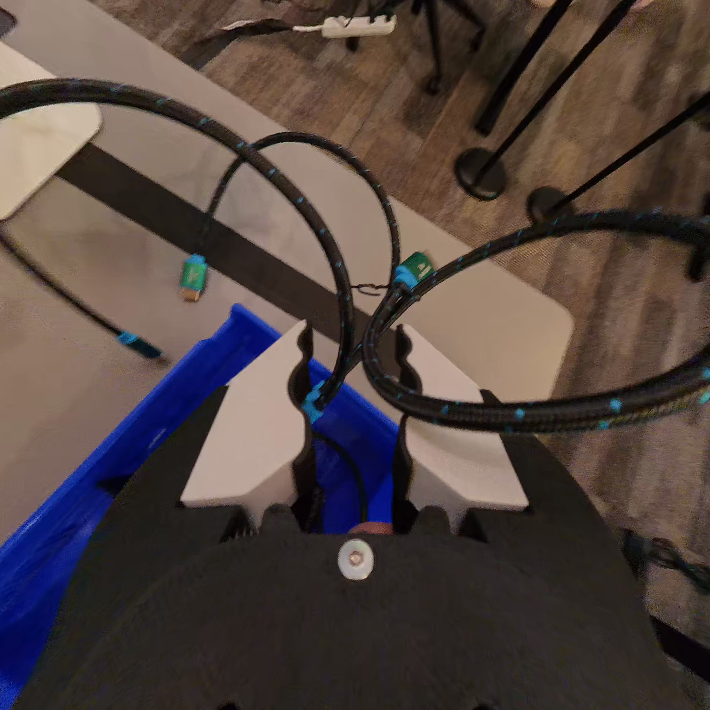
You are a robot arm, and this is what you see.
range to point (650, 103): 5.4 ft
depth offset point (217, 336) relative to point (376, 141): -3.4 ft
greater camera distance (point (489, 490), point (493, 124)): point (493, 124)
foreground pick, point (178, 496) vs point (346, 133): point (178, 496)
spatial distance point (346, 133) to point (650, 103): 5.9 ft
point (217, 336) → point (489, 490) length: 0.6 ft
